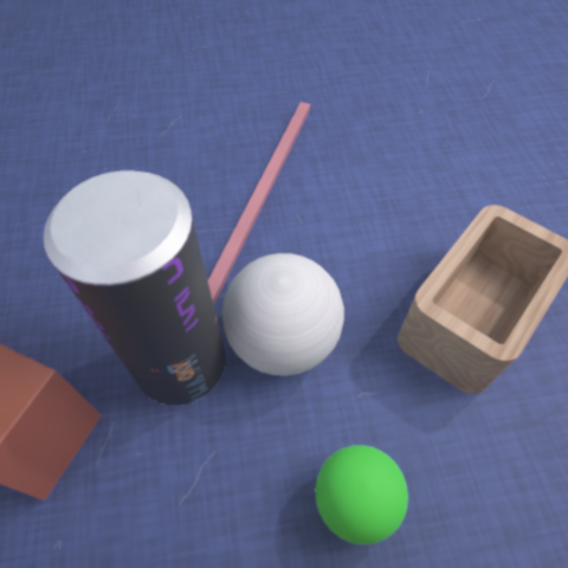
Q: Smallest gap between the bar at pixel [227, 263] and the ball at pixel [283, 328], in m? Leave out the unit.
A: 0.025
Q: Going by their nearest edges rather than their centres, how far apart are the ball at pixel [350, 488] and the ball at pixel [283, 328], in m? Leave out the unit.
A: 0.043
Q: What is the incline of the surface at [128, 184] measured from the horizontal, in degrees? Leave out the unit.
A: 0
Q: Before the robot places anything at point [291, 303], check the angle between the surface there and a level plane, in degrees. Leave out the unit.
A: 22
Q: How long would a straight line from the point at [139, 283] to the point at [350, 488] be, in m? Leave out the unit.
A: 0.127
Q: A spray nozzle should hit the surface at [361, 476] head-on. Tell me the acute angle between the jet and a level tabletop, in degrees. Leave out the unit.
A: 79
